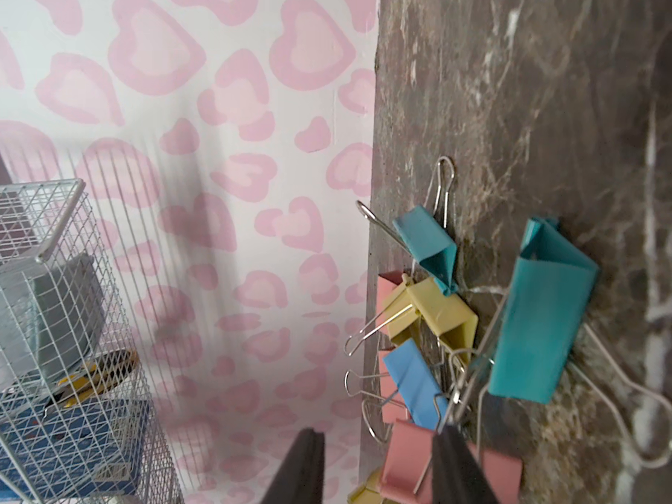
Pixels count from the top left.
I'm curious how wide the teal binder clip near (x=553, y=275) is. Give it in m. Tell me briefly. That'd be about 0.021 m.
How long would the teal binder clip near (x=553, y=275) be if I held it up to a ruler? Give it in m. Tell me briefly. Roughly 0.050 m.
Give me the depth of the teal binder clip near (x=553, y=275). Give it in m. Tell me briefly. About 0.109 m from the camera.
